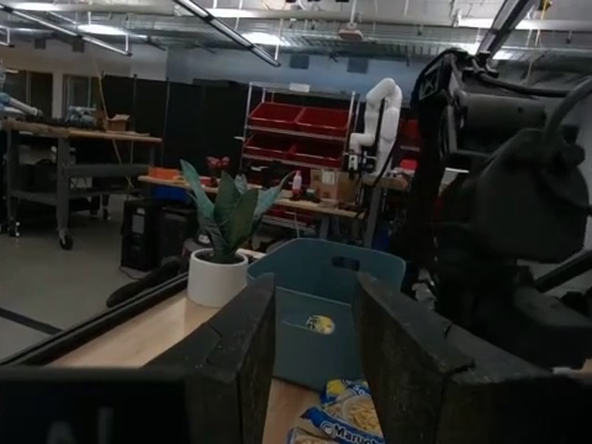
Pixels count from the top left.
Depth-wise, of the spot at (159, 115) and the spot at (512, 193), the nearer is the spot at (512, 193).
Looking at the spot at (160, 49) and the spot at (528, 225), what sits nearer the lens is the spot at (528, 225).
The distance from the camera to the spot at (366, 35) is 4.41 m.
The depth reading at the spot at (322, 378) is 0.45 m.
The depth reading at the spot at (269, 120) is 4.35 m.
